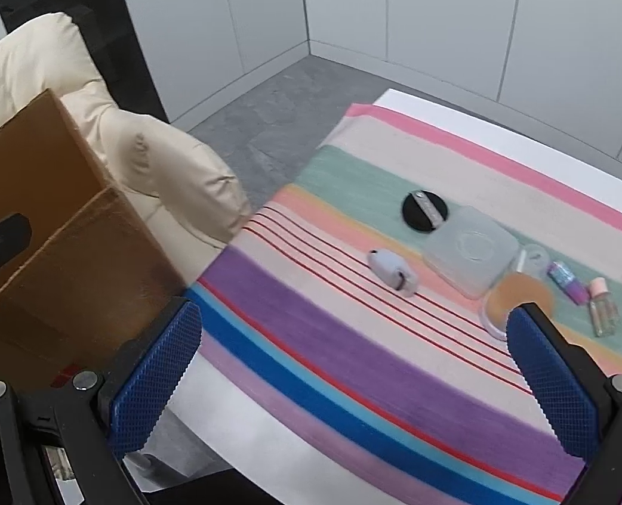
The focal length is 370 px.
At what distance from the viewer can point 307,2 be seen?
51.31 inches

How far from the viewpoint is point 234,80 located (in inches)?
52.40

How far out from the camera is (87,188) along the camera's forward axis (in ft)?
1.600

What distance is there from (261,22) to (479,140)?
45.96 inches

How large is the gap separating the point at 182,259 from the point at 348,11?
123.5 cm

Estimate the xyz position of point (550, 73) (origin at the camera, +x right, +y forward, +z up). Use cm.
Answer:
(72.7, 84.6, 52.7)

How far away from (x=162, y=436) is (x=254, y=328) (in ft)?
1.929

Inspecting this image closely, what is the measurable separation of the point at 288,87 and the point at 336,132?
1017 millimetres

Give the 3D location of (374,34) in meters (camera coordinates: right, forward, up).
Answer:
(0.231, 1.213, 0.830)

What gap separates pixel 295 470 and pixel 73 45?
0.693 meters

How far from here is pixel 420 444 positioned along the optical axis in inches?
10.82

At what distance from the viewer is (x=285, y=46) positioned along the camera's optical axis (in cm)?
140.0

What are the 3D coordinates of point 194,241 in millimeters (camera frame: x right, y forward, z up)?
(-159, 484, 12)

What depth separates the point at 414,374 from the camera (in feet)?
1.017

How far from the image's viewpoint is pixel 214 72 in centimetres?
123.8

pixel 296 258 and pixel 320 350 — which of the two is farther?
pixel 296 258

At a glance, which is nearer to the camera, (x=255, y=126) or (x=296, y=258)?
(x=296, y=258)

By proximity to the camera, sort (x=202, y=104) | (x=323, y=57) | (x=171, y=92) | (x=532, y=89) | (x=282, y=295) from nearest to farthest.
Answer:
(x=282, y=295)
(x=532, y=89)
(x=171, y=92)
(x=202, y=104)
(x=323, y=57)

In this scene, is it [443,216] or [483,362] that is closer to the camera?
[483,362]

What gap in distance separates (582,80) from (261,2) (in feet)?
3.895

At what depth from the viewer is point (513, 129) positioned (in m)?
1.100

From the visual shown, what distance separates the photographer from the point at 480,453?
0.851 ft

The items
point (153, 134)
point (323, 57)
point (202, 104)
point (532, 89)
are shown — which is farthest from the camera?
point (323, 57)
